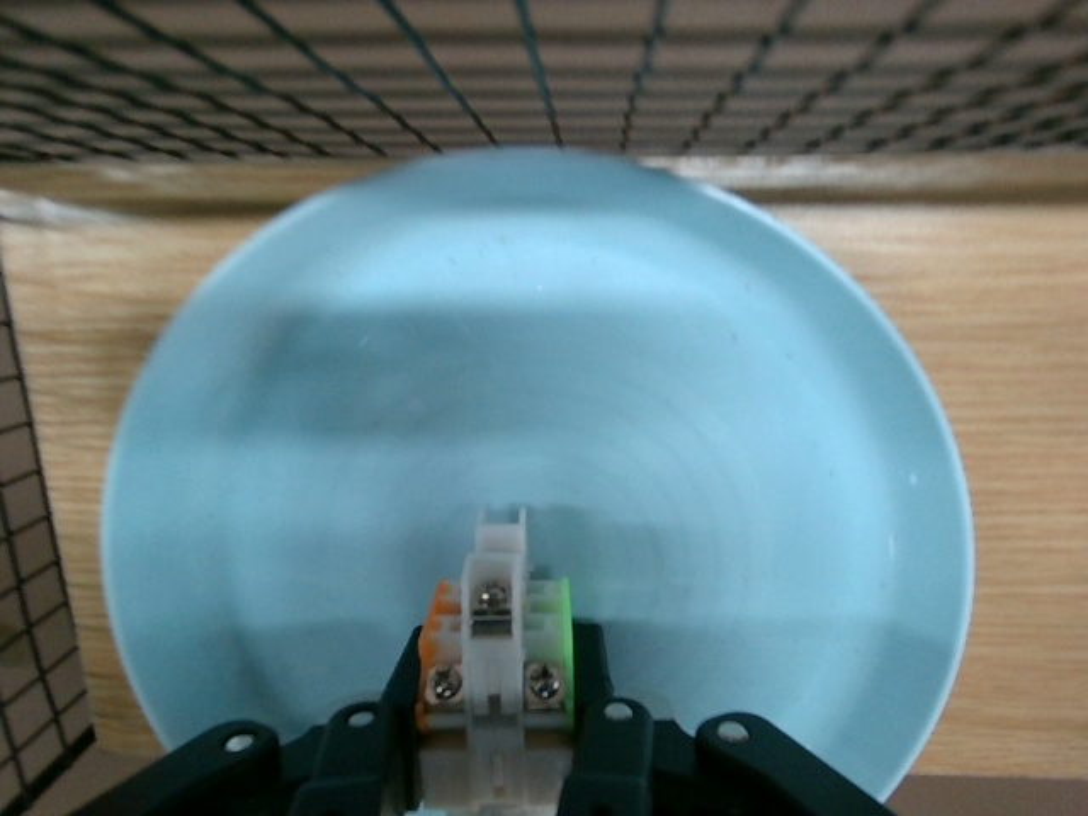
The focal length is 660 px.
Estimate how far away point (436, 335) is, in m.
0.152
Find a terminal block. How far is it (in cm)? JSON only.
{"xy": [497, 621], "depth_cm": 12.3}
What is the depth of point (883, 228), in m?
0.148
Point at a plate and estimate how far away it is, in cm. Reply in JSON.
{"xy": [544, 374], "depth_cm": 15.4}
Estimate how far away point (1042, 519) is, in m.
0.159
